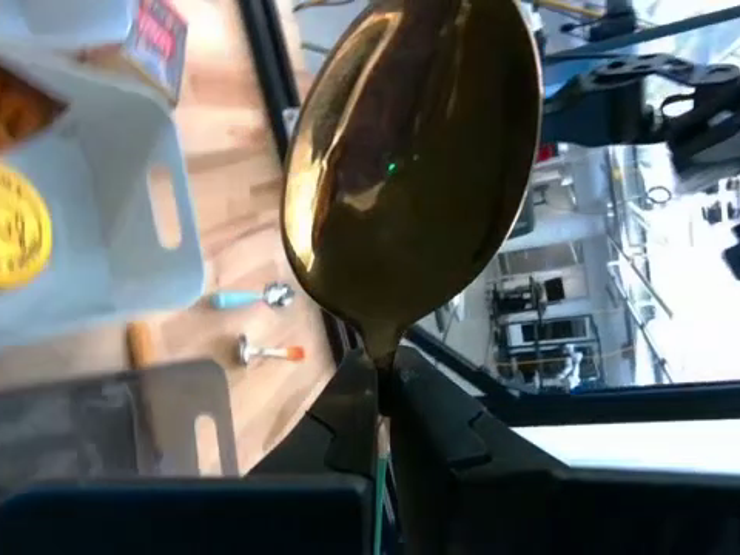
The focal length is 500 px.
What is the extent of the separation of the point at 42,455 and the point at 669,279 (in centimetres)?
352.8

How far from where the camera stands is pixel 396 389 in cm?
8.5

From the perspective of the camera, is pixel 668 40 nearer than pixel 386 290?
No

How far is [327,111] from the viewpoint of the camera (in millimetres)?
95

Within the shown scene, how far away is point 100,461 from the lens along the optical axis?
31.9cm

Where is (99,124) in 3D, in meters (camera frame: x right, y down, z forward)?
(-0.187, -0.106, 0.330)

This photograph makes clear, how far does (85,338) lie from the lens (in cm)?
32.4

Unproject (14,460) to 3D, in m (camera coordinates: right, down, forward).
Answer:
(-0.202, 0.104, 0.265)

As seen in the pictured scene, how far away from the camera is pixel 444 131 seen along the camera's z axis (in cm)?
9.6

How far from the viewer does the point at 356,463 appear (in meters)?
0.061

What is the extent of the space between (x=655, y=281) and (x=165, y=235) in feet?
11.098

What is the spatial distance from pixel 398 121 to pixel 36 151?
1.014 feet

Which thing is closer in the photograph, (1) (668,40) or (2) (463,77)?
(2) (463,77)

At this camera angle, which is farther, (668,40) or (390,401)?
(668,40)

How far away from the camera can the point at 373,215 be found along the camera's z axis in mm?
99

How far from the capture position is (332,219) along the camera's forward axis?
0.099 metres

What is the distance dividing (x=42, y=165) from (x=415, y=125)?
31.1cm

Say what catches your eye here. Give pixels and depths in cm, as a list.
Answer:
- metal spoon [409, 154]: 9.7 cm
